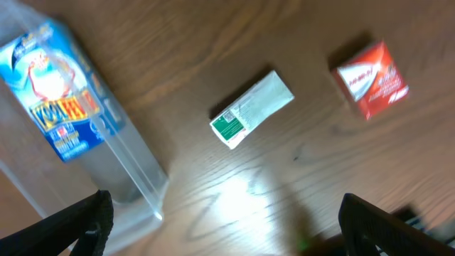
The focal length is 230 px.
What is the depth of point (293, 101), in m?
0.358
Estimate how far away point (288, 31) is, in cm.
33.7
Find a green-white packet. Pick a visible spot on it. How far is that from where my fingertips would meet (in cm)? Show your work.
Where the fingertips would meet: at (224, 211), depth ≈ 9.5 cm
Green-white packet: at (267, 96), depth ≈ 32.7 cm
Forward = object depth − fingertip depth = 32.7 − 9.5 = 23.2 cm
Right of the fingertips ≈ 6.0 cm
Down from the fingertips ≈ -7.8 cm
Straight-line distance = √(forward² + right² + down²) = √(23.2² + 6.0² + (-7.8)²) = 25.2 cm
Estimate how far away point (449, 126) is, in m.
0.370
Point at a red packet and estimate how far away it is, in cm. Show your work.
Pixel: (372, 82)
Opposite edges: (356, 56), (387, 106)
Span in pixels = √((387 − 356)² + (106 − 56)²) = 59 px
True span ≈ 8.5 cm
Distance = focal length × true span / span in pixels = 230 × 8.5 / 59 = 33.1 cm
